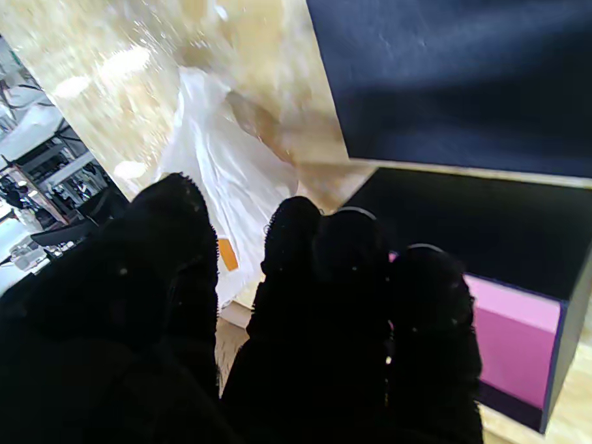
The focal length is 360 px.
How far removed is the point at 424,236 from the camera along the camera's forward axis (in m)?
0.205

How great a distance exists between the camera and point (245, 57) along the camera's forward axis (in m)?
0.281

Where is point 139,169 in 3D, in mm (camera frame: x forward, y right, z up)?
(603, -278, 94)

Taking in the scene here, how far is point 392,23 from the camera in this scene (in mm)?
174

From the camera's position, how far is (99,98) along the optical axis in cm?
51.1

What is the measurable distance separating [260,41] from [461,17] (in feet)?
0.487

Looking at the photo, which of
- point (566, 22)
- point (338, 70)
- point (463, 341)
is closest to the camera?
point (463, 341)

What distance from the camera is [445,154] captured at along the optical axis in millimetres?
203

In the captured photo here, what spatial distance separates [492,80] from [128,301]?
0.173m

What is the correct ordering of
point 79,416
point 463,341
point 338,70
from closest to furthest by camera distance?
1. point 79,416
2. point 463,341
3. point 338,70

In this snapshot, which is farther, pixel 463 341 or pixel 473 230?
pixel 473 230

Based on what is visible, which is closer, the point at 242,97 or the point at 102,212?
the point at 242,97

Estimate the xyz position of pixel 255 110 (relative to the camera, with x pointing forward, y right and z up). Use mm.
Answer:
(314, -36, 98)

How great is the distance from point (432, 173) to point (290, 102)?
117 mm

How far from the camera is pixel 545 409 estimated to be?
0.209 metres

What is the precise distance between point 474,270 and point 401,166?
0.101 m

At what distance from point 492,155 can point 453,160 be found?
18mm

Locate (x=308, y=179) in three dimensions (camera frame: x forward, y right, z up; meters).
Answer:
(0.329, 0.010, 0.038)

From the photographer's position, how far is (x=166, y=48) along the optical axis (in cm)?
33.2

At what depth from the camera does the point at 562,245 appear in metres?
0.176

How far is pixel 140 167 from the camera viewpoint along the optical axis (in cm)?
59.3

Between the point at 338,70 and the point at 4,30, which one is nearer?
the point at 338,70

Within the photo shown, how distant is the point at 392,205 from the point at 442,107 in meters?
0.065
